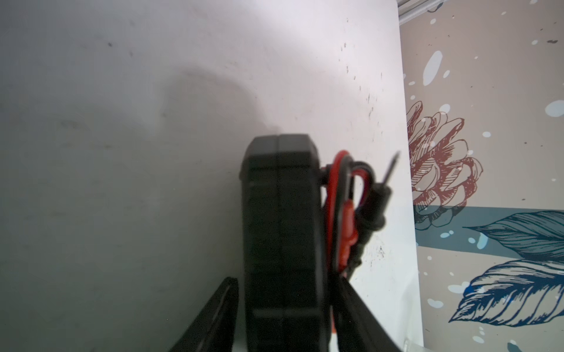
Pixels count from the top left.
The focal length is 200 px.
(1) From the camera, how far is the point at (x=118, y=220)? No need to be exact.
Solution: I'd say 3 in.
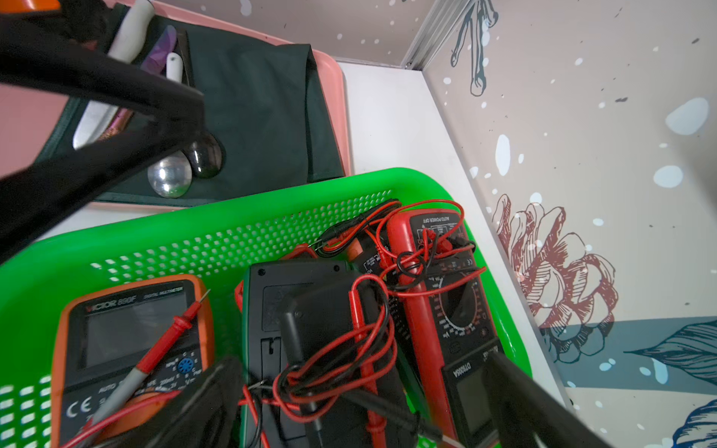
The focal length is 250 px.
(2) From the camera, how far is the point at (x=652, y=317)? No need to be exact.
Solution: I'd say 13 in.
